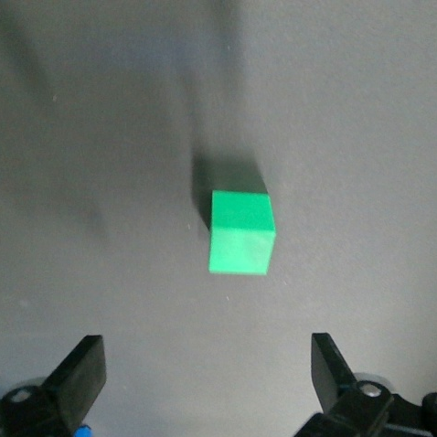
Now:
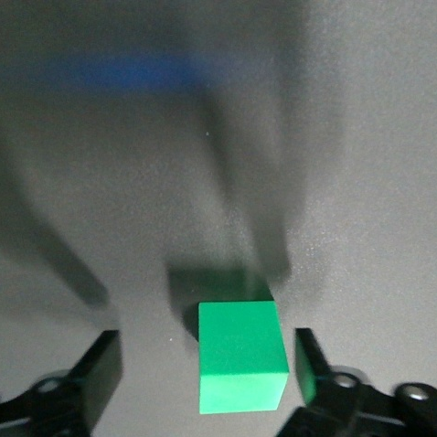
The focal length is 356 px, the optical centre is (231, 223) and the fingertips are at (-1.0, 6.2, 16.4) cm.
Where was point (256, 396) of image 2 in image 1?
[252, 255]
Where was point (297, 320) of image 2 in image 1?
[284, 214]
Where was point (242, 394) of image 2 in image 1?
[241, 248]
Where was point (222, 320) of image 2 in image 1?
[229, 201]
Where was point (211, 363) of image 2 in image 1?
[220, 222]
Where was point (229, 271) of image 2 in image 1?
[236, 162]
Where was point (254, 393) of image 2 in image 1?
[250, 252]
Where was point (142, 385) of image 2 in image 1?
[159, 261]
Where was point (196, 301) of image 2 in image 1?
[210, 188]
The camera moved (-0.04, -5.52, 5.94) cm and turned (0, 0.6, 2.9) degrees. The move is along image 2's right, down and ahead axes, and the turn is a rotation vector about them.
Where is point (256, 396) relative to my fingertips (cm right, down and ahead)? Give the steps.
Same point in image 1: (252, 255)
Lens distortion: small
With the camera's turn undone = (252, 255) rotated by (0, -0.6, -2.9) degrees = (250, 254)
Shift in y = 254 - 396 = -142 px
Pixels from centre = 254 - 223 = 31 px
Depth = (focal length * move down - pixels from centre * move ahead) / shift = (356 * (-5.52) - 31 * 5.94) / (-142) = (-1965.12 - 184.14) / (-142) = -2149.26 / (-142) = 15.1 cm
Right of the camera = (x - centre x) * depth / focal length = (256 - 231) * 15.1 / 356 = 1.1 cm
Down from the camera = (y - centre y) * depth / focal length = (396 - 223) * 15.1 / 356 = 7.3 cm
Offset = (right, down, depth) - fingertips = (1.1, 7.3, 15.1) - (-1.0, 6.2, 16.4) = (2.1, 1.1, -1.3) cm
Is that point where the fingertips would close? maybe
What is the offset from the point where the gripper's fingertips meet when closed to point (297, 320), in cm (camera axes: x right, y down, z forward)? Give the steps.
Same point in image 1: (284, 214)
Lens distortion: small
With the camera's turn undone = (284, 214) rotated by (0, -0.6, -2.9) degrees = (280, 211)
Shift in y = 211 - 320 = -109 px
Pixels from centre = 211 - 223 = -12 px
Depth = (focal length * move down - pixels from centre * move ahead) / shift = (356 * (-5.52) - (-12) * 5.94) / (-109) = (-1965.12 - (-71.28)) / (-109) = -1893.84 / (-109) = 17.4 cm
Right of the camera = (x - centre x) * depth / focal length = (297 - 231) * 17.4 / 356 = 3.2 cm
Down from the camera = (y - centre y) * depth / focal length = (320 - 223) * 17.4 / 356 = 4.7 cm
Offset = (right, down, depth) - fingertips = (3.2, 4.7, 17.4) - (-1.0, 6.2, 16.4) = (4.2, -1.5, 1.0) cm
Is that point where the fingertips would close? maybe
